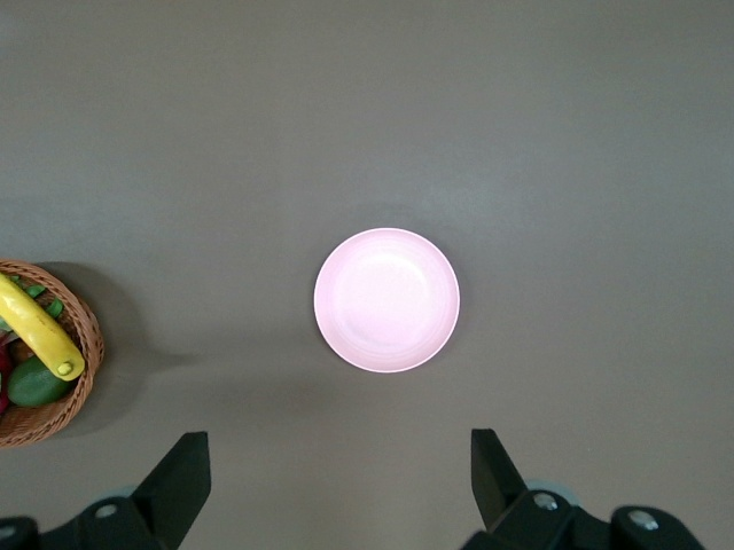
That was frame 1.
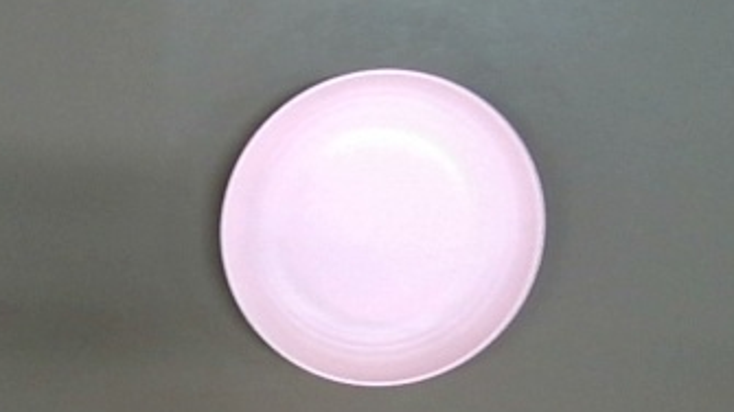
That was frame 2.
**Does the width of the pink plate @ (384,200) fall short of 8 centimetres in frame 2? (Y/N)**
N

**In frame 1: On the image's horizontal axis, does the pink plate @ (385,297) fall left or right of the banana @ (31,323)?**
Right

